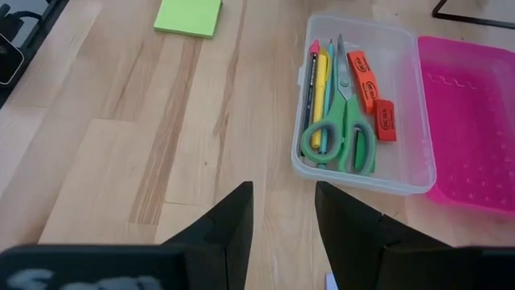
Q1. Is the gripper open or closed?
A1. Open

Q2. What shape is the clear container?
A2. Rectangular with rounded corners

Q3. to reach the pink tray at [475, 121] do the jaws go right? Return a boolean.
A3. True

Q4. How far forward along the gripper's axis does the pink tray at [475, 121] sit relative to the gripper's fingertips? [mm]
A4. 211

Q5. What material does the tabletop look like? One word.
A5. Wood

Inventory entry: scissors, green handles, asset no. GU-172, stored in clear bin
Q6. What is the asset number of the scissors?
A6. GU-172

